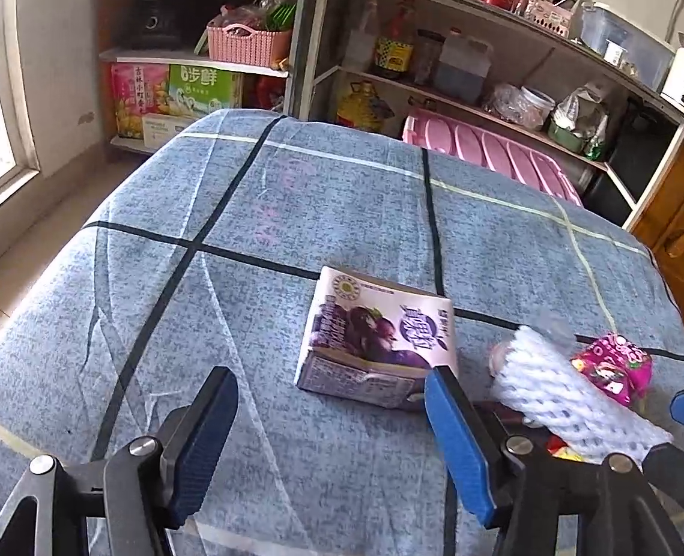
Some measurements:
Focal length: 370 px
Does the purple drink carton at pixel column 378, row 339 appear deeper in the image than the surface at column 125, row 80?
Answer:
nope
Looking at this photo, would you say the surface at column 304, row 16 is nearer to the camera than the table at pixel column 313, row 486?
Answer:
nope
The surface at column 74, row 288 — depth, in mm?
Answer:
about 180 mm
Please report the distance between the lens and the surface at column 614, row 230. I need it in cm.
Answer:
about 37.2 cm
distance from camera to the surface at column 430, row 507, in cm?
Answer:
about 14.4 cm
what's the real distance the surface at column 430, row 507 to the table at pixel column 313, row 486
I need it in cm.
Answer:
about 5.6 cm
